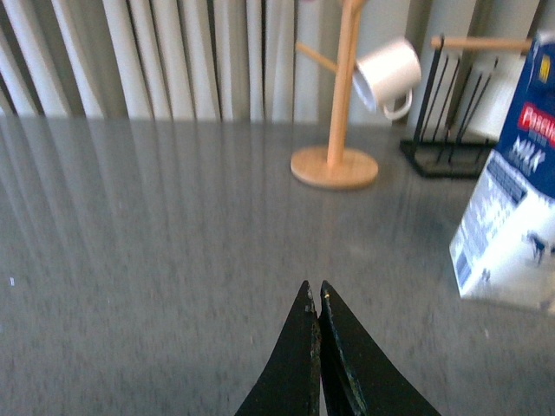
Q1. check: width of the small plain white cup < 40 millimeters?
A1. no

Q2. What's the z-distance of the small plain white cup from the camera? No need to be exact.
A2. 422 millimeters

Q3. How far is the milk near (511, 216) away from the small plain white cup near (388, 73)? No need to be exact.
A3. 246 millimeters

